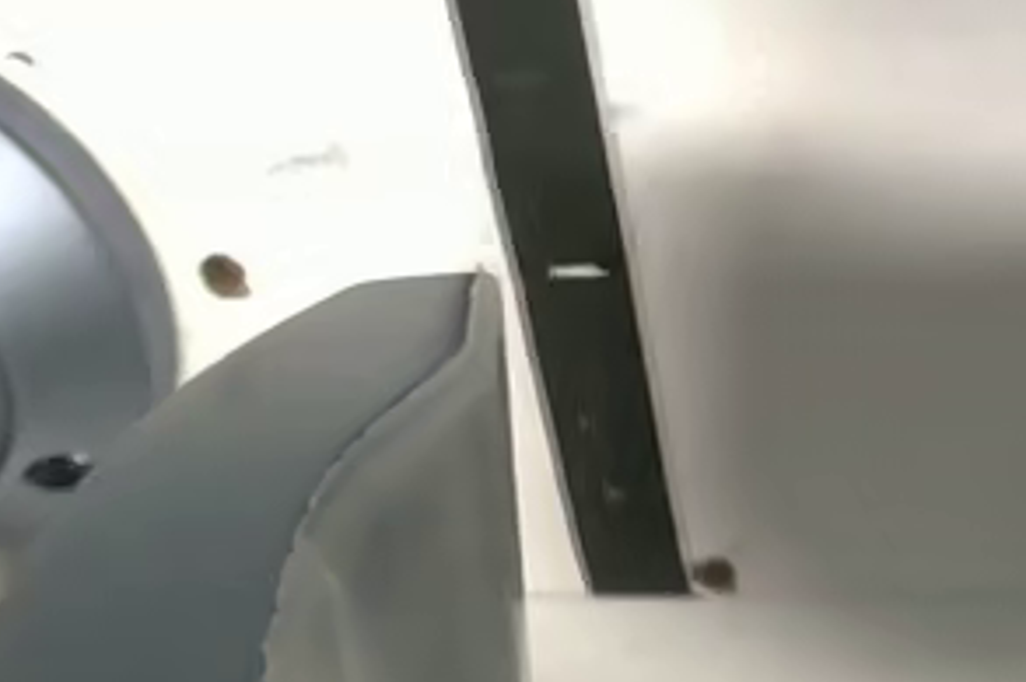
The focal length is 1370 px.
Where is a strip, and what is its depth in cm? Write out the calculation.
Position in the image: (541, 152)
Edges: (489, 180), (609, 155)
Apparent size = √((609 − 489)² + (180 − 155)²) = 123 px
Actual size ≈ 2.0 cm
Distance from the camera = focal length × actual size / apparent size = 1370 × 2.0 / 123 = 22.3 cm
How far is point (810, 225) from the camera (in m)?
0.209
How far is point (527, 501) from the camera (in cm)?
25.4
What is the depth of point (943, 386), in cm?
21.9
